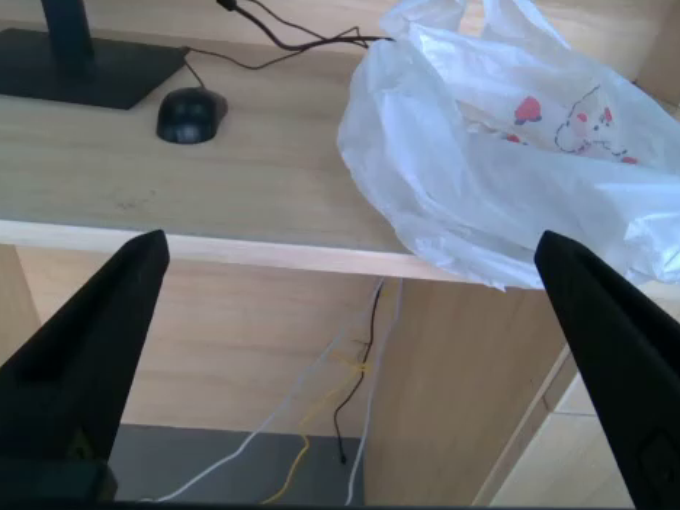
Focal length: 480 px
Input: Which of the two, the point at (79, 162) or the point at (173, 388), is further from the camera?
Output: the point at (173, 388)
Input: How far is the point at (144, 481) from me, looking through this camera?
Output: 1114mm
Input: Which is nearest the camera out of the point at (567, 92) and the point at (132, 420)?
Output: the point at (567, 92)
Input: Please determine whether the point at (125, 345) is closer to the camera than the point at (307, 128). True or false?
Output: true
Input: How far apart, point to point, are the point at (567, 92) and the point at (79, 162)?
Output: 455mm
